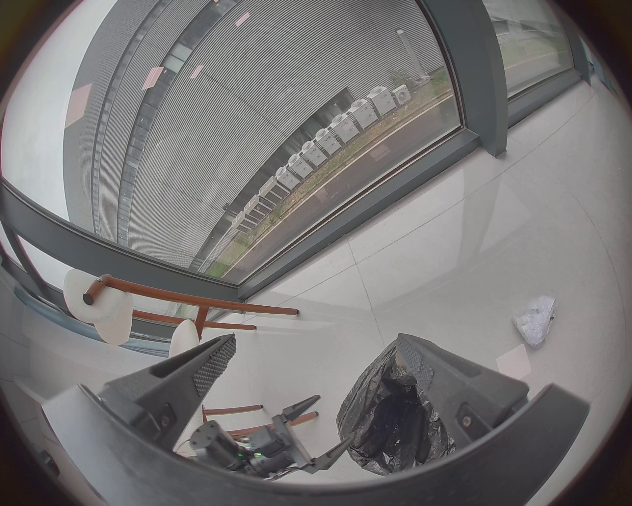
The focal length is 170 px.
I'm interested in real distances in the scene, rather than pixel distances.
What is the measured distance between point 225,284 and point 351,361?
2.786ft

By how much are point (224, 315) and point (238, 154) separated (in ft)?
3.872

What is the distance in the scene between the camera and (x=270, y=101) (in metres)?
0.339

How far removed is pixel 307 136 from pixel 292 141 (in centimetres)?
4.4

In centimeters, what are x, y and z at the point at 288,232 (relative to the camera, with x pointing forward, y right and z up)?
(75.4, -11.8, 9.2)

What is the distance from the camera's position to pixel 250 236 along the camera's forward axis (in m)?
0.725

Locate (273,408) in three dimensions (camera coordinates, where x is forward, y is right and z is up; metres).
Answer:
(0.615, -0.196, -0.725)

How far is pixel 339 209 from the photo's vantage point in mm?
678

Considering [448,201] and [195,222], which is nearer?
[448,201]

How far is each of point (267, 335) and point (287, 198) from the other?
0.663 meters

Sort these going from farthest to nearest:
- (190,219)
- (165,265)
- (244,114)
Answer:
(165,265), (190,219), (244,114)

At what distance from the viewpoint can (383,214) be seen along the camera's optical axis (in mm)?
604

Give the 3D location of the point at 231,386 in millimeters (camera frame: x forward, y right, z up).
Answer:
(870, -546, -869)

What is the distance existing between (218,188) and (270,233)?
0.288 meters

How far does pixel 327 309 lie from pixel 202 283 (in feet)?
2.406

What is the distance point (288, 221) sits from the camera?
698 millimetres

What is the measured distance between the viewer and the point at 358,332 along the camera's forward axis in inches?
20.50

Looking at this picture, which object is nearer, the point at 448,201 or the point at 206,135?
the point at 206,135

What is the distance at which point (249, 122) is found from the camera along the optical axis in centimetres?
37.3

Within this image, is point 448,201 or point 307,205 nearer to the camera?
point 448,201

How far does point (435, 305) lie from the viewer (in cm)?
40.1

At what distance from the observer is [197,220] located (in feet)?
1.944

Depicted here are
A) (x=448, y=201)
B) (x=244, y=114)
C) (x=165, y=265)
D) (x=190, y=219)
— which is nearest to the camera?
(x=244, y=114)
